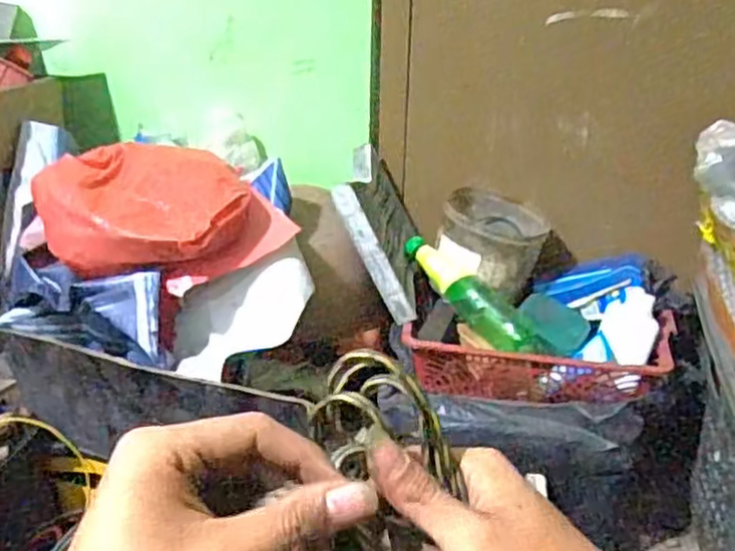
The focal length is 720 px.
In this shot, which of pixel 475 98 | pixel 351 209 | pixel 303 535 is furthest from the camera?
pixel 475 98

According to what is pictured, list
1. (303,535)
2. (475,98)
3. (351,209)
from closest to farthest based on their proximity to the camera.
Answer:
(303,535) < (351,209) < (475,98)

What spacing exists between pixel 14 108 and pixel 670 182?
0.846 meters

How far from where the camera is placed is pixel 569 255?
41.03 inches

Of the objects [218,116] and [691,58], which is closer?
[691,58]

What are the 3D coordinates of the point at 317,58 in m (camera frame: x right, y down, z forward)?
(-0.069, -0.301, 1.002)

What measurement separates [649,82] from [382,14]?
364mm

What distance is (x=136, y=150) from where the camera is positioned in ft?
2.924

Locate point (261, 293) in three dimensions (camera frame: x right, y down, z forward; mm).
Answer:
(-122, 20, 829)

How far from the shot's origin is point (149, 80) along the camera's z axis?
1068 millimetres

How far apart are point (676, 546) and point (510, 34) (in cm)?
74.9

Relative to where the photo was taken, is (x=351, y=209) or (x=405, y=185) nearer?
(x=351, y=209)

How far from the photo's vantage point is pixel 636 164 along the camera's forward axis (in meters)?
0.991

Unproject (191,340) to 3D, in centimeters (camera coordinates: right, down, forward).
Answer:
(-20.9, 7.7, 85.8)

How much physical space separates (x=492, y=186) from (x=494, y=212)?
0.125 feet

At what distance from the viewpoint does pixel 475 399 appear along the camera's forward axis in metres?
0.915

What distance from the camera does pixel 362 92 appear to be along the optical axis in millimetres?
1013

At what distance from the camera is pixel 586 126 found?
3.282 ft

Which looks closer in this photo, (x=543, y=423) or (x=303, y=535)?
(x=303, y=535)

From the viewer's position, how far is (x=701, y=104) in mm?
930

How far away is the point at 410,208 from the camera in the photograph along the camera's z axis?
1.075 m

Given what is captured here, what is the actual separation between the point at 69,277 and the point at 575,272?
674mm

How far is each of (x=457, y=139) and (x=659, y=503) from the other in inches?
21.69
